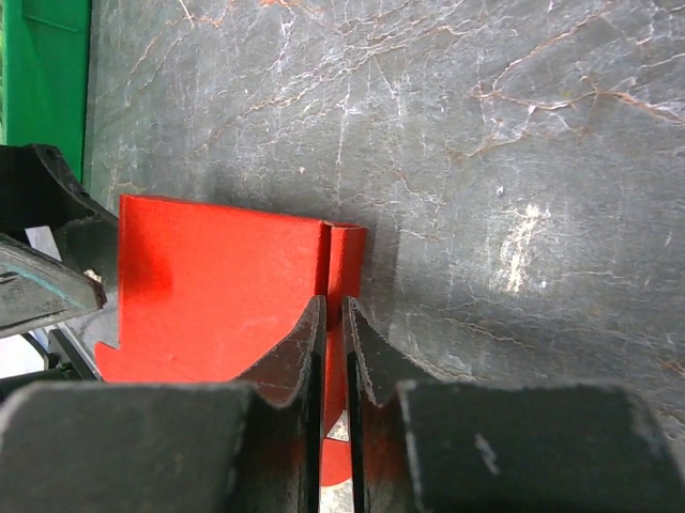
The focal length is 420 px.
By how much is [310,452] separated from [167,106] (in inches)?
10.41

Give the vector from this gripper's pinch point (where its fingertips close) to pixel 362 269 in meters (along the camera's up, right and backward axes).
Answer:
(0.013, 0.011, -0.019)

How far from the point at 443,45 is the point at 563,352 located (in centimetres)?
10.5

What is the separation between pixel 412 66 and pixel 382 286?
81 millimetres

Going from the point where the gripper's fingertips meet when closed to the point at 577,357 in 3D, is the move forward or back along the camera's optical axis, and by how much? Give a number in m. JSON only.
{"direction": "back", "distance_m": 0.033}

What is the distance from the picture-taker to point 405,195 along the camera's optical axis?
15.4 cm

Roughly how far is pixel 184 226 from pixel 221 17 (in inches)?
5.08

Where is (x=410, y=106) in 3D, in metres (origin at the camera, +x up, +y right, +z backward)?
(0.054, 0.025, -0.150)

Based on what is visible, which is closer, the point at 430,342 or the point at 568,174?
the point at 568,174

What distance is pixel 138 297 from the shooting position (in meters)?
0.205

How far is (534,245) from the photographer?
0.123 m

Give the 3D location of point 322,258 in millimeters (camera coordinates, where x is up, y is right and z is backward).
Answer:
(0, -6, -152)

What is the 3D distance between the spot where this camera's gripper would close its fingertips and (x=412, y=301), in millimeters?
29

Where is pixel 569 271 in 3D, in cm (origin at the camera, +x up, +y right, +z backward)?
(-0.4, 6.5, -11.7)

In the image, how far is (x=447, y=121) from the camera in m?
0.141

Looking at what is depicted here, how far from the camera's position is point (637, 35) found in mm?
104

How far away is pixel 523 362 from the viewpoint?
0.414ft

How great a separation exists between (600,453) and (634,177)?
100 millimetres

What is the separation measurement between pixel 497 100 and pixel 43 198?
0.858 feet

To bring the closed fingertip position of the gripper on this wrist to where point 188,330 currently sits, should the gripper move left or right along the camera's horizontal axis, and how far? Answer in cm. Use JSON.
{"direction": "left", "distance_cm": 6.6}

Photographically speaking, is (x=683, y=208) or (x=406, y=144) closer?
(x=683, y=208)

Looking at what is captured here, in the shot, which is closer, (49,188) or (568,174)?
(568,174)

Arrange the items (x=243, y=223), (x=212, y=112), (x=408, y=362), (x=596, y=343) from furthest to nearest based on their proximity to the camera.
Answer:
1. (x=212, y=112)
2. (x=243, y=223)
3. (x=596, y=343)
4. (x=408, y=362)

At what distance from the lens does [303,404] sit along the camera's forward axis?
6.9 centimetres

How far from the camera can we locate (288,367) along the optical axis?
87 mm

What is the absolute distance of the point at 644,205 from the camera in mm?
105

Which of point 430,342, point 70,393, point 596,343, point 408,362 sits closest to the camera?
point 70,393
